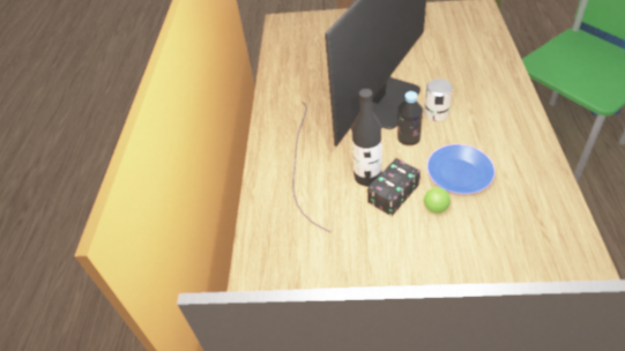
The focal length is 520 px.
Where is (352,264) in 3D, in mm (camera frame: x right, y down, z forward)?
(98, 210, 1254)

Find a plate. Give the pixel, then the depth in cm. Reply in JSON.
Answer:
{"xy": [460, 169], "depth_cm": 140.6}

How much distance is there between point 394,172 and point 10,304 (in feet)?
5.927

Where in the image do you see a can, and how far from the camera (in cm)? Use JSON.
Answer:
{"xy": [438, 99], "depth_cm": 146.5}

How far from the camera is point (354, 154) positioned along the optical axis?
1.333m

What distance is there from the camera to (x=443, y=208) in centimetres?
128.7

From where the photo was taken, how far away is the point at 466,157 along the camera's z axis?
1.425 meters

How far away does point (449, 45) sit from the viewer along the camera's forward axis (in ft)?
5.797

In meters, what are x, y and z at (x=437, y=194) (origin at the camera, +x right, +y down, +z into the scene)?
(0.310, 0.044, 1.288)

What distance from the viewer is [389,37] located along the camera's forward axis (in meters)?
1.453

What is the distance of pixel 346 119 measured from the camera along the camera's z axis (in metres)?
1.389

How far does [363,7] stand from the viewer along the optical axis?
4.043 feet

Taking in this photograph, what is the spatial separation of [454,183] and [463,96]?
0.356 m

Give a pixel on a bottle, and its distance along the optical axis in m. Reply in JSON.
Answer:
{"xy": [409, 120], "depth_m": 1.405}

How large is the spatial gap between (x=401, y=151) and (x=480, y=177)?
22.3 cm

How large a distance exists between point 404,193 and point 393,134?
254 mm

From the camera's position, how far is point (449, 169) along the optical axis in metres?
1.409

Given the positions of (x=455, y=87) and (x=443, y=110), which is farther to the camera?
(x=455, y=87)
